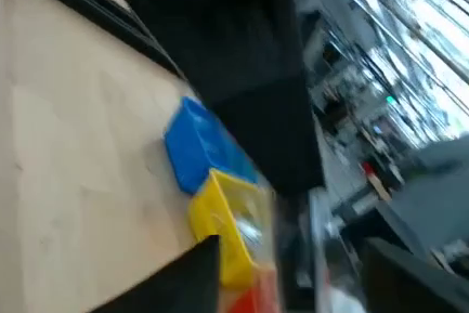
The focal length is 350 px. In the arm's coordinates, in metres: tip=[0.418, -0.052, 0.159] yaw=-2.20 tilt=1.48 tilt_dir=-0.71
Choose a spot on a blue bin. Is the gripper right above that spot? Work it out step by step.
Blue bin: pixel (202, 145)
Spot straight below the gripper: (289, 248)
Offset right in the picture ≈ -0.004 m
Offset up in the picture ≈ 0.265 m
Picture right, in the arm's axes = (cos(yaw), sin(yaw)) = (cos(-2.20), sin(-2.20)) = (-0.589, -0.808)
Picture up, in the arm's axes = (-sin(yaw), cos(yaw)) = (0.808, -0.589)
Move = offset right × picture right + offset up × picture up = -0.004 × (-0.589, -0.808) + 0.265 × (0.808, -0.589) = (0.216, -0.153) m
Target = tip + move = (0.418, -0.052) + (0.216, -0.153) = (0.634, -0.205) m
Distance to move = √(0.216² + (-0.153)²) = 0.265 m
Lined up (within 0.02 m)? 0.265 ≥ 0.02, so no
